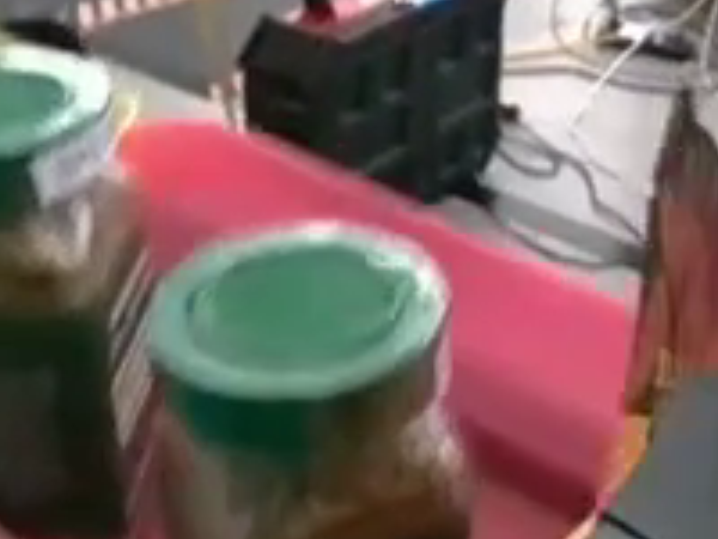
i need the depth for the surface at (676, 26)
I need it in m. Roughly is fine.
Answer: That's 2.82 m.
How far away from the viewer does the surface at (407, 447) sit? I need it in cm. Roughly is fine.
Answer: The camera is 19 cm from the surface at (407, 447).
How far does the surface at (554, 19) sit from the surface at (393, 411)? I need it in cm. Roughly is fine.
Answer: They're about 291 cm apart.
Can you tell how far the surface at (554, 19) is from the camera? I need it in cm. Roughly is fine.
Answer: Roughly 297 cm from the viewpoint.
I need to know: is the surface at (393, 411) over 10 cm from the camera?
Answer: Yes.
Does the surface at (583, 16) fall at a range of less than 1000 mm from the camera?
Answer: No.
